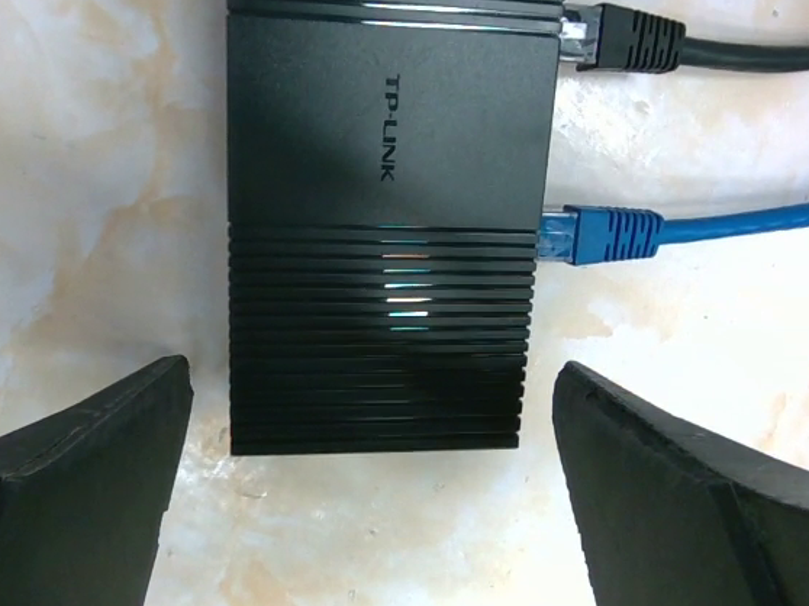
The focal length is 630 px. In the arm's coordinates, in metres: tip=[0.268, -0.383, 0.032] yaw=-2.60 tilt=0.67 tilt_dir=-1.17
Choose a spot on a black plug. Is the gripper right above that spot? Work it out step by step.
Black plug: at (621, 36)
Spot straight below the gripper: (365, 378)
Offset right in the image ≈ 0.055 m
Offset up in the image ≈ 0.076 m
Image right, in the arm's axes = (cos(yaw), sin(yaw)) = (cos(-2.60), sin(-2.60)) = (-0.857, -0.516)
Image up, in the arm's axes = (-sin(yaw), cos(yaw)) = (0.516, -0.857)
Move = offset right × image right + offset up × image up = 0.055 × (-0.857, -0.516) + 0.076 × (0.516, -0.857) = (-0.008, -0.094) m
Goal = tip + move = (0.268, -0.383) + (-0.008, -0.094) = (0.260, -0.477) m
Length of the move = √((-0.008)² + (-0.094)²) = 0.094 m
Lined up (within 0.02 m)? 0.094 ≥ 0.02, so no
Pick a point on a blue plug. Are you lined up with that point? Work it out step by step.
Blue plug: at (602, 234)
Spot straight below the gripper: (365, 378)
Offset right in the image ≈ 0.054 m
Offset up in the image ≈ 0.034 m
Image right, in the arm's axes = (cos(yaw), sin(yaw)) = (cos(-2.60), sin(-2.60)) = (-0.857, -0.516)
Image up, in the arm's axes = (-sin(yaw), cos(yaw)) = (0.516, -0.857)
Move = offset right × image right + offset up × image up = 0.054 × (-0.857, -0.516) + 0.034 × (0.516, -0.857) = (-0.029, -0.057) m
Goal = tip + move = (0.268, -0.383) + (-0.029, -0.057) = (0.239, -0.440) m
Length of the move = √((-0.029)² + (-0.057)²) = 0.064 m
Lined up (within 0.02 m)? 0.064 ≥ 0.02, so no
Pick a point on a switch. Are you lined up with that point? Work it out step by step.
Switch: at (387, 167)
Spot straight below the gripper: (365, 378)
Offset right in the image ≈ 0.002 m
Offset up in the image ≈ 0.049 m
Image right, in the arm's axes = (cos(yaw), sin(yaw)) = (cos(-2.60), sin(-2.60)) = (-0.857, -0.516)
Image up, in the arm's axes = (-sin(yaw), cos(yaw)) = (0.516, -0.857)
Move = offset right × image right + offset up × image up = 0.002 × (-0.857, -0.516) + 0.049 × (0.516, -0.857) = (0.024, -0.043) m
Goal = tip + move = (0.268, -0.383) + (0.024, -0.043) = (0.292, -0.426) m
Length of the move = √(0.024² + (-0.043)²) = 0.049 m
Lined up (within 0.02 m)? 0.049 ≥ 0.02, so no
